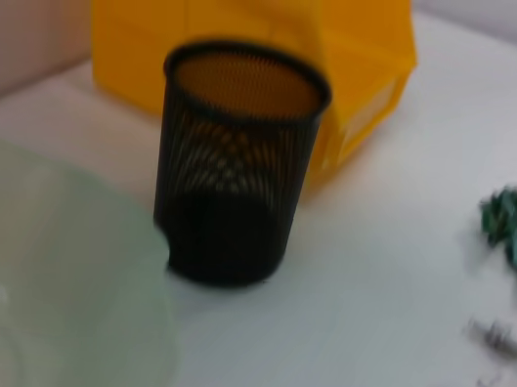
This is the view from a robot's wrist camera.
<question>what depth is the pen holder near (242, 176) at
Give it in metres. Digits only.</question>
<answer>0.29</answer>
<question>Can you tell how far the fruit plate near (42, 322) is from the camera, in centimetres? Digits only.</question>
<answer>29</answer>
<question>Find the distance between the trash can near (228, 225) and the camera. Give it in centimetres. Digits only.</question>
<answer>30</answer>
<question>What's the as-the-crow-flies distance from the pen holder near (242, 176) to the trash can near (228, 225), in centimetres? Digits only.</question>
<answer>3</answer>
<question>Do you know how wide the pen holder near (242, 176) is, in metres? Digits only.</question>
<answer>0.08</answer>
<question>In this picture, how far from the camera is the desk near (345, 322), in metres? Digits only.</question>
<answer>0.32</answer>
